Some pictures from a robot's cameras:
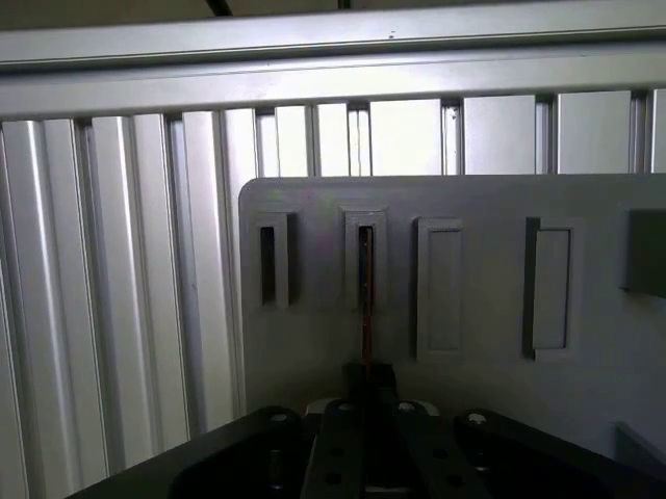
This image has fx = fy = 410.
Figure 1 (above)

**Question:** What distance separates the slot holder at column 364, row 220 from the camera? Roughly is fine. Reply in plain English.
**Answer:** Close to 16 centimetres.

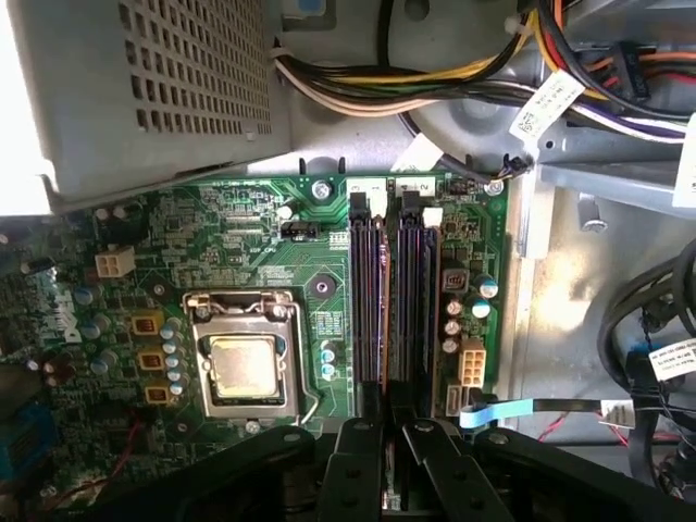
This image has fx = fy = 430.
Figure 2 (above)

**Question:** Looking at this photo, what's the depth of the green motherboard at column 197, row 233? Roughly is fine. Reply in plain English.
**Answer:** Roughly 19 centimetres from the viewpoint.

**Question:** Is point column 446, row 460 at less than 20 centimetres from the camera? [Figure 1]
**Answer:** yes

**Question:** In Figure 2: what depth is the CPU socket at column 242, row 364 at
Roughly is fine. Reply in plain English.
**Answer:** It's about 20 centimetres away.

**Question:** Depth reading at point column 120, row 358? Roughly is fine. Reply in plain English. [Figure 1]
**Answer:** I'd estimate 19 centimetres.

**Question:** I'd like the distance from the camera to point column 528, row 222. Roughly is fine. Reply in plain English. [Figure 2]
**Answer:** It's about 19 centimetres away.

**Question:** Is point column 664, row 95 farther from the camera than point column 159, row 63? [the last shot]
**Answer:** yes

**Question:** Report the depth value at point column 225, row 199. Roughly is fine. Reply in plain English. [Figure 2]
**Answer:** Its depth is about 18 centimetres.

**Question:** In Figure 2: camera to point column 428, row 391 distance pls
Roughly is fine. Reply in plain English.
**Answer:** That's 19 centimetres.

